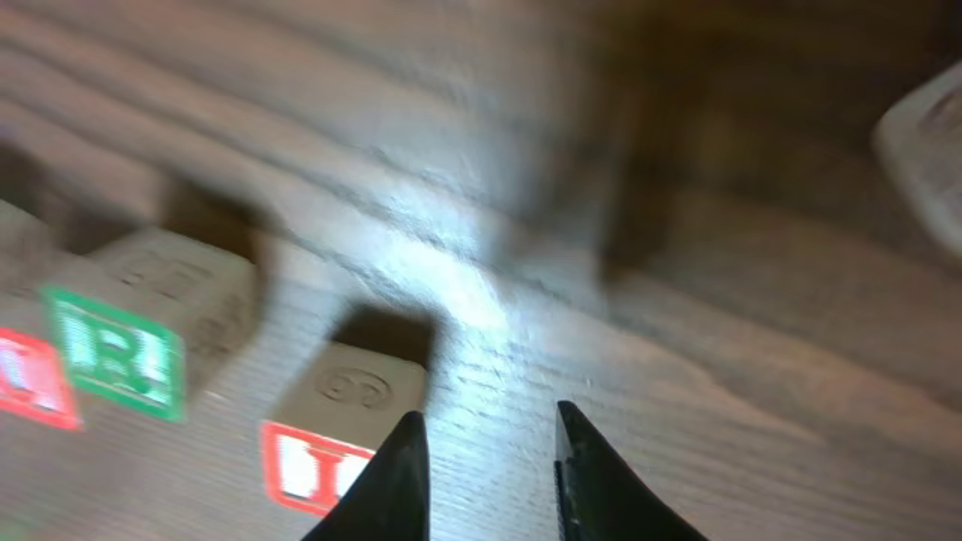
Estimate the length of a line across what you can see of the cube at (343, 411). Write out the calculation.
Actual span ≈ 4.6 cm
Opposite edges: (269, 496), (390, 358)
Span in the image = √((390 − 269)² + (496 − 358)²) = 184 px
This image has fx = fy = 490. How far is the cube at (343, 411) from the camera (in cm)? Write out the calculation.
Depth = focal length × actual span ÷ span in the image = 490 × 4.6 ÷ 184 = 12.2 cm
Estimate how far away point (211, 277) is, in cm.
12.0
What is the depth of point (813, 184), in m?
0.095
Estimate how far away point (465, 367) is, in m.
0.132
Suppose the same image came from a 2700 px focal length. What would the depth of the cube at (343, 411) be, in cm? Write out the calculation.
Depth = focal length × actual span ÷ span in the image = 2700 × 4.6 ÷ 184 = 67.5 cm
